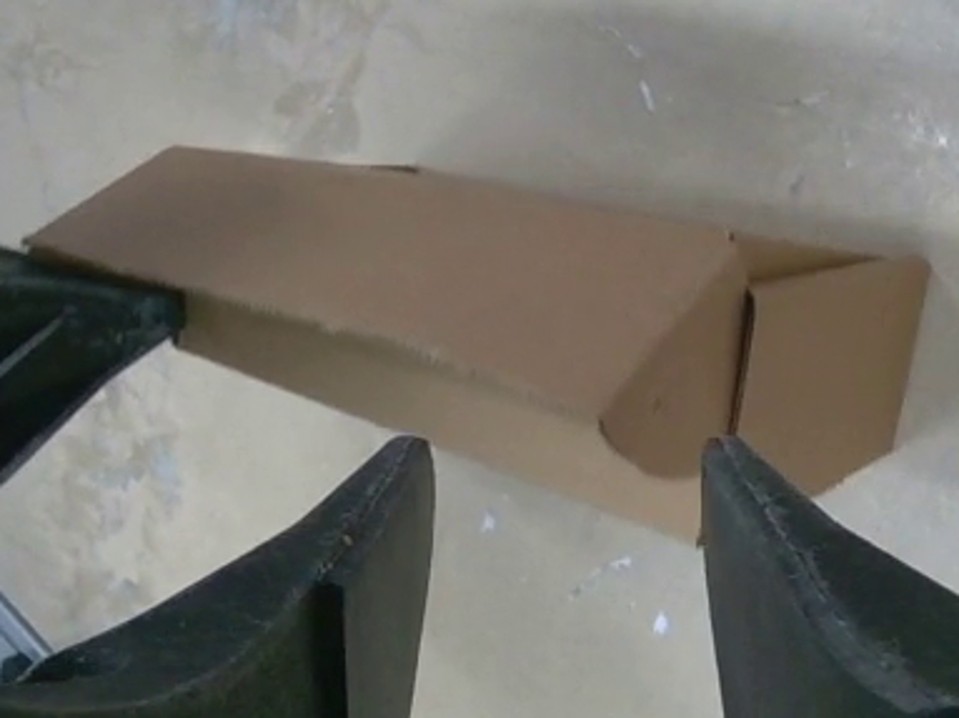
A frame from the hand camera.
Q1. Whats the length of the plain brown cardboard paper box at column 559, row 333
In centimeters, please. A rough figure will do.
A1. Around 19 cm.

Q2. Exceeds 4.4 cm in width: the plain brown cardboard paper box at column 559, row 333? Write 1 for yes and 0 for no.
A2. 1

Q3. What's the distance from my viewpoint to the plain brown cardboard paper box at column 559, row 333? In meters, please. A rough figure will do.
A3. Around 0.20 m.

